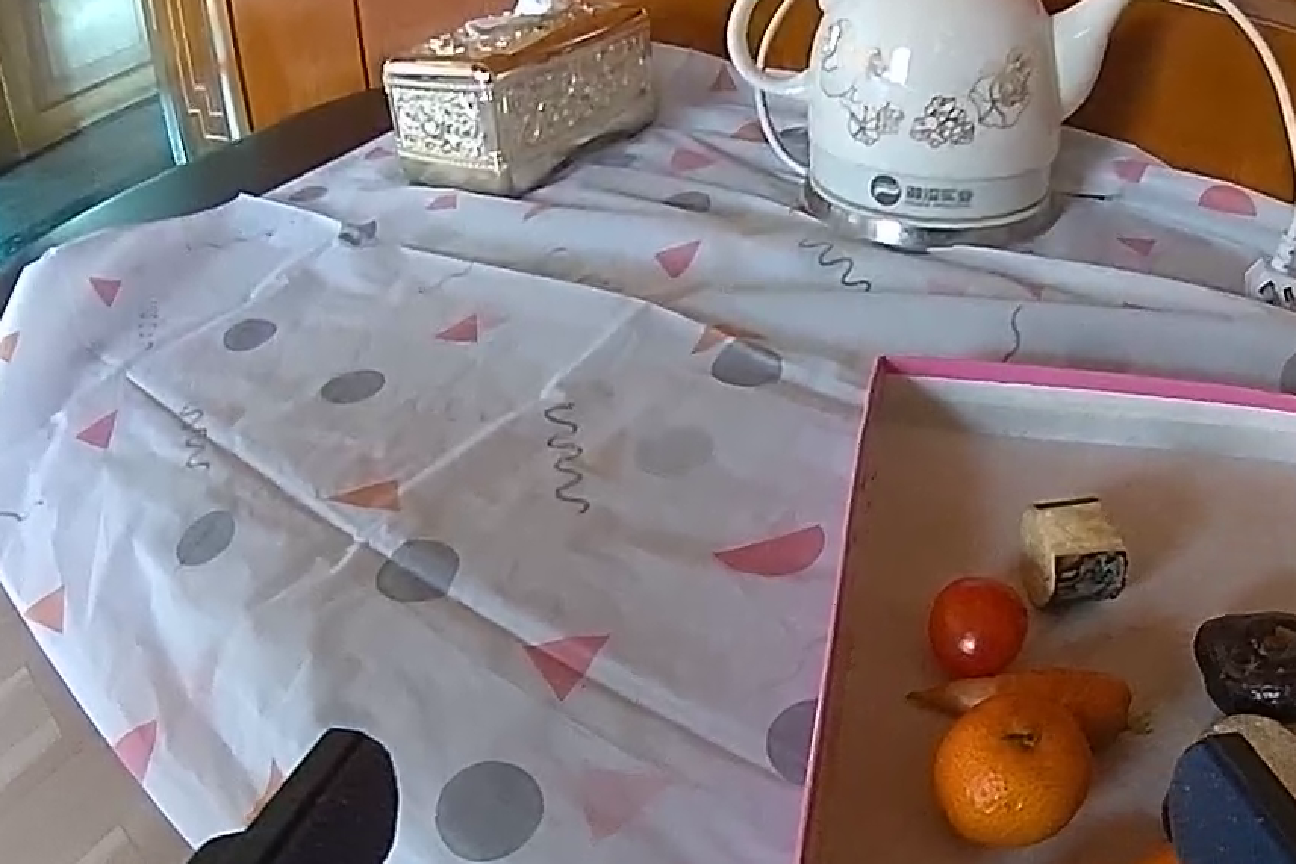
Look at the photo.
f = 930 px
In terms of actual size, which is smaller: the red tomato at [975, 624] or the decorated tissue box at [521, 102]?
the red tomato
Looking through the camera, how would the decorated tissue box at [521, 102] have to move, left/right, up/down and forward/back, to end up at the red tomato at [975, 624]?
right 0.22m, then down 0.28m, then back 0.30m
Tell me whether the white electric kettle needs to go down or up in the image to reach the red tomato at [975, 624].
down
